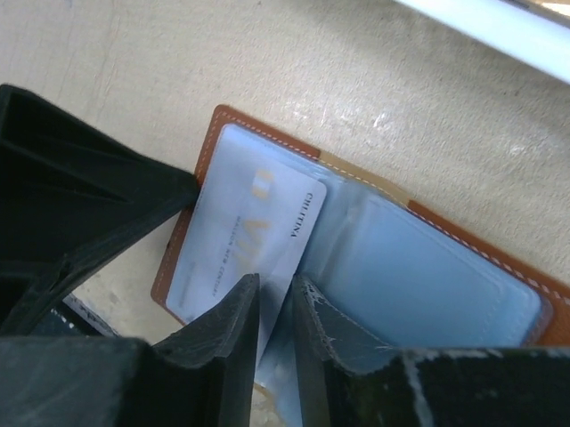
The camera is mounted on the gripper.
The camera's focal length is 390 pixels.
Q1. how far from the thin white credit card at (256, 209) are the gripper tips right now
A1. 31 mm

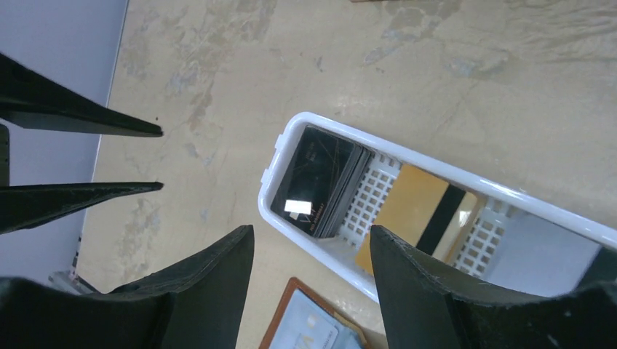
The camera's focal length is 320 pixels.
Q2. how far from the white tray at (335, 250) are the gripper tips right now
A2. 119 mm

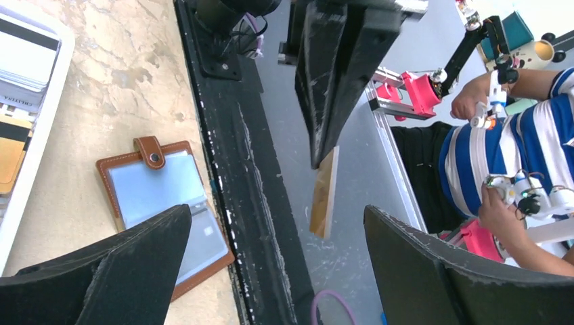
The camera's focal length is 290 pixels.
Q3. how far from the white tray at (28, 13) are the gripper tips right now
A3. 295 mm

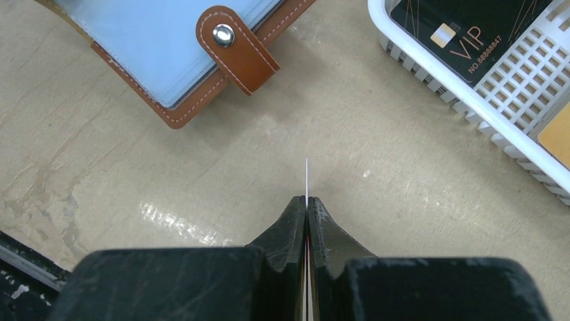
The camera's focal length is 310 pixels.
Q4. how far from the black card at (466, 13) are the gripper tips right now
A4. 125 mm

